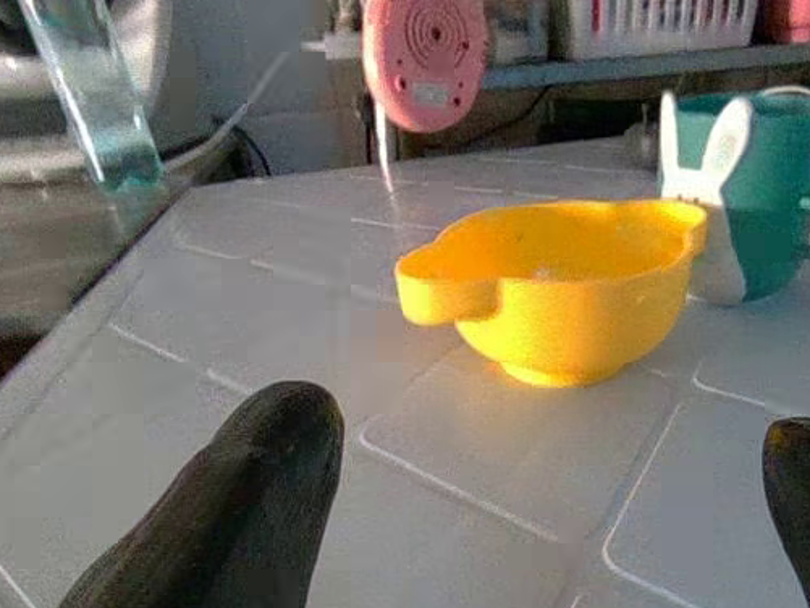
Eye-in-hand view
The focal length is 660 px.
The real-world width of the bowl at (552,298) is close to 11.4 cm.
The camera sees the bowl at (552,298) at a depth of 23.6 cm.
